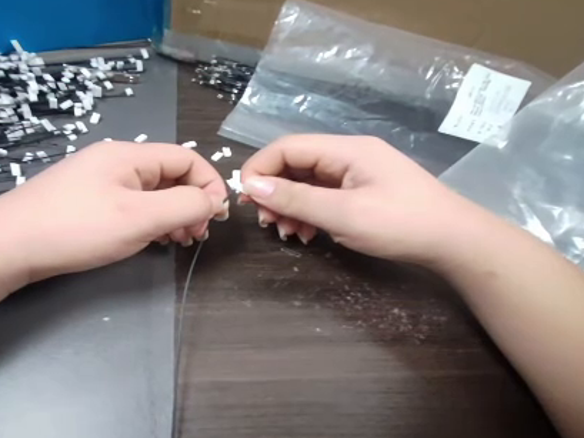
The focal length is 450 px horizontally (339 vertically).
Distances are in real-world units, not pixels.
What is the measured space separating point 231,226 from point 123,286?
3.51 inches

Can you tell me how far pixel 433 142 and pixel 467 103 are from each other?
0.042 metres

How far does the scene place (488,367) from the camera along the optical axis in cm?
27.9

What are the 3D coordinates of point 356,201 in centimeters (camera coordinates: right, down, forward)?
(3.0, -1.0, 22.8)

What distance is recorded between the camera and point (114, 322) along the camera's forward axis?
0.775 ft

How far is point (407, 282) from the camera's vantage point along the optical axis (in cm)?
30.8

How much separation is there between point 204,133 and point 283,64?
9.1cm

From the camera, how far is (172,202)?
0.210m

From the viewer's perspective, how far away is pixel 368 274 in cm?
30.5

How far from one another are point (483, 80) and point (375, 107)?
0.084 metres

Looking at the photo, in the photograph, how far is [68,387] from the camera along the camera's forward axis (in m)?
0.207

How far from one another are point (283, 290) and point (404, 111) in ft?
0.708

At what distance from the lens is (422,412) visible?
24.7 cm

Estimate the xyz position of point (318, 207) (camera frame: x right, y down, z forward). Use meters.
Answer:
(0.012, -0.007, 0.232)

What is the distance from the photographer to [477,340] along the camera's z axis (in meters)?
0.288

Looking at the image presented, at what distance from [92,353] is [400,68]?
34.3cm

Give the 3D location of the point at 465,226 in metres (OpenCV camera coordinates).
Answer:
(0.082, 0.006, 0.233)

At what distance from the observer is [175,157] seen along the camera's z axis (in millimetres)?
236
